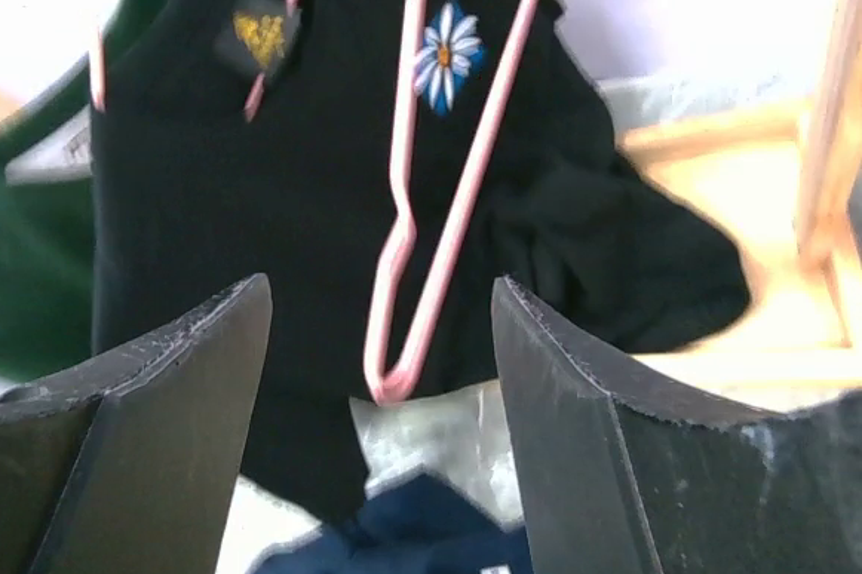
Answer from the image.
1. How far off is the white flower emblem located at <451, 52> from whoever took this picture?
49.0 cm.
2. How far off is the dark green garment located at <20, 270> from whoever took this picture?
37.4 cm.
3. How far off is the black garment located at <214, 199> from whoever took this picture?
33.9 cm.
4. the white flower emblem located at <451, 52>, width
7.8 cm.
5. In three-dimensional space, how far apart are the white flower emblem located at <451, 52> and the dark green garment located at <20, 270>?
35.7 cm.
